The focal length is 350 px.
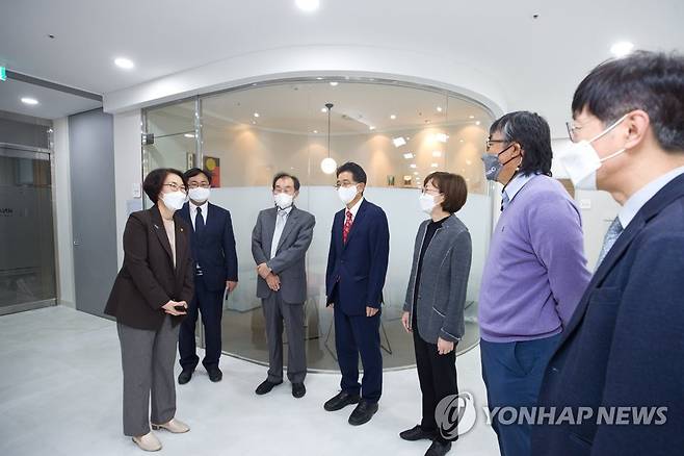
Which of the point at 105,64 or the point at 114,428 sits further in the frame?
the point at 105,64

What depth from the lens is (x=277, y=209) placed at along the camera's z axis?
3070 mm

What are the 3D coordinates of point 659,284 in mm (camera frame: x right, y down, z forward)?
(527, 94, 583)

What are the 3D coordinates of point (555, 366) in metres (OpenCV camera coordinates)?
(0.52, 0.34, 0.86)

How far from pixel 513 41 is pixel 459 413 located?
308 cm

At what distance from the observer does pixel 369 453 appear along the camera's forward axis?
7.01 feet

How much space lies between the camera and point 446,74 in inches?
134

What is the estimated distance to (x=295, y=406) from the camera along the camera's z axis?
105 inches

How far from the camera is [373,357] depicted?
8.32ft

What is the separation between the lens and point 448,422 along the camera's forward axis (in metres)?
2.24

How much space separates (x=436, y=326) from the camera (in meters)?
2.02

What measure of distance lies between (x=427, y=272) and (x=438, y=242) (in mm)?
189

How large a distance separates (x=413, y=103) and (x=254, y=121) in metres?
1.62

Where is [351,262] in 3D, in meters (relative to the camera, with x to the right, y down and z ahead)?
(0.07, 0.26, 2.60)

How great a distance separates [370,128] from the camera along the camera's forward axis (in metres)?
3.48

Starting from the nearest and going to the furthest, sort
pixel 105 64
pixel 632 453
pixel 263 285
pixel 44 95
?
pixel 632 453, pixel 263 285, pixel 105 64, pixel 44 95

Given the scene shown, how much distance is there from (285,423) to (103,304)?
372 centimetres

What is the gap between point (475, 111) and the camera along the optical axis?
3.97 meters

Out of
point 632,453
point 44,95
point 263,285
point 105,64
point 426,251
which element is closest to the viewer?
point 632,453

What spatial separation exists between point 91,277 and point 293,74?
4.06m

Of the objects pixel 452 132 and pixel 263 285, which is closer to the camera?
pixel 263 285

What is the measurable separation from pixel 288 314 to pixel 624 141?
100 inches

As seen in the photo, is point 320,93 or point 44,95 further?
point 44,95
